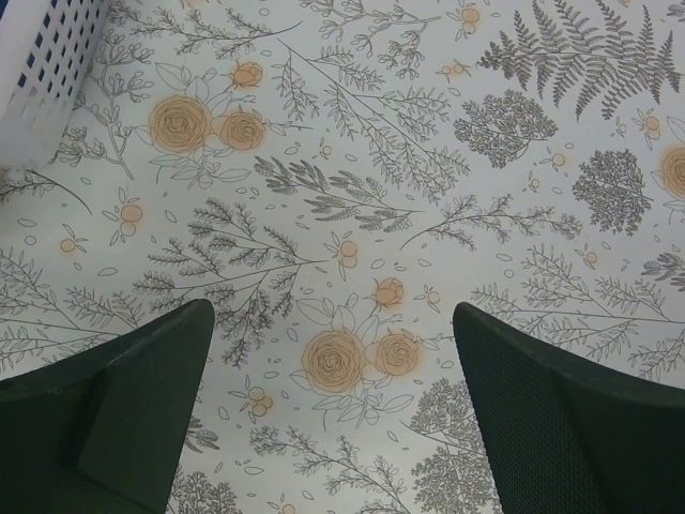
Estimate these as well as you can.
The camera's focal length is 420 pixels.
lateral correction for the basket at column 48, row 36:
Left.
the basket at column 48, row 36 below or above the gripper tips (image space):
Above.
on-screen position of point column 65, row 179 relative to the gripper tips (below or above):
Above.
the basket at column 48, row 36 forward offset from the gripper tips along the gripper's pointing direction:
0.133 meters.
